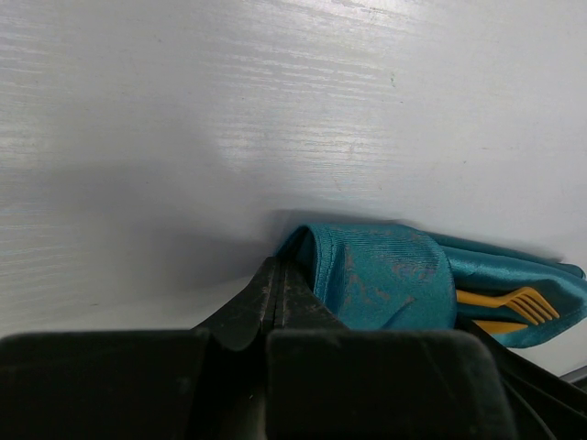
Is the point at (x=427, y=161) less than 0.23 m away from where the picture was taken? yes
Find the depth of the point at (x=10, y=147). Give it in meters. Approximately 0.090 m.
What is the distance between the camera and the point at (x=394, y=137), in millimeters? That's 138 mm.
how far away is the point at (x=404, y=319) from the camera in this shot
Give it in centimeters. Roughly 16.4 cm from the viewpoint.
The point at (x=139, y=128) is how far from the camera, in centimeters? It's roughly 10.0 cm from the lens.
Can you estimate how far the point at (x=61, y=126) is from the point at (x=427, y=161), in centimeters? Approximately 13.2 cm.
